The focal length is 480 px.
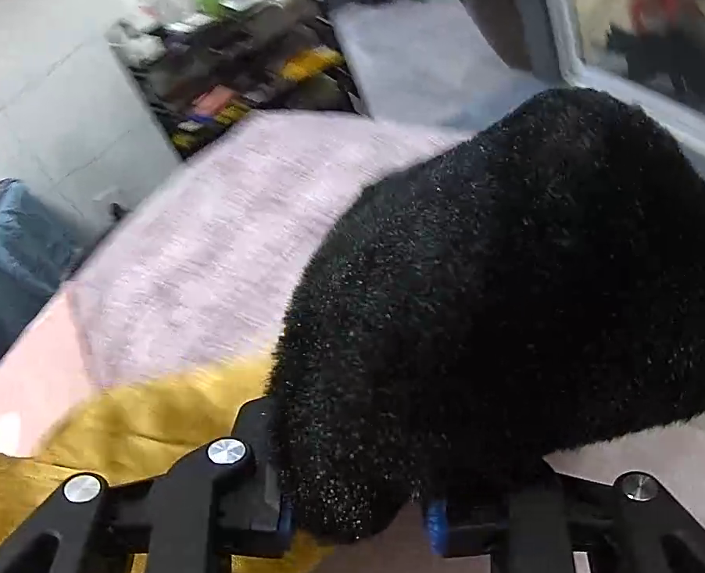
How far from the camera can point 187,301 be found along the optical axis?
0.305 meters

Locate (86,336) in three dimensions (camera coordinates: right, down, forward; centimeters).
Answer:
(-22.7, 4.8, 36.6)

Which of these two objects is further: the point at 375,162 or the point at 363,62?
the point at 363,62

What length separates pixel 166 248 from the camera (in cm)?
35.0

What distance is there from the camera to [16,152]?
111.1cm

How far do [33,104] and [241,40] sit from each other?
82.3cm

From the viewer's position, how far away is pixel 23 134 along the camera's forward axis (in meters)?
1.090

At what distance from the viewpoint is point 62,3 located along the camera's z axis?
91.2cm

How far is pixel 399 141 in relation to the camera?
32.7cm

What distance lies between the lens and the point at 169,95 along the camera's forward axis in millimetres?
679

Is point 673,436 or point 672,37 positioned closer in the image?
point 673,436

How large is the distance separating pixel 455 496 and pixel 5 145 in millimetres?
1503

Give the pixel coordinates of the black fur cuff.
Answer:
(524, 309)

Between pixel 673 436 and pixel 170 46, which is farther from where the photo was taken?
pixel 170 46

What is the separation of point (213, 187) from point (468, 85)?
74.37 inches

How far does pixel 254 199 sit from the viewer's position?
1.124 feet

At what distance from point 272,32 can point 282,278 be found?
557 millimetres

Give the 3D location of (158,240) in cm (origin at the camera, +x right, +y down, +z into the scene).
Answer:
(-15.6, -3.4, 36.2)
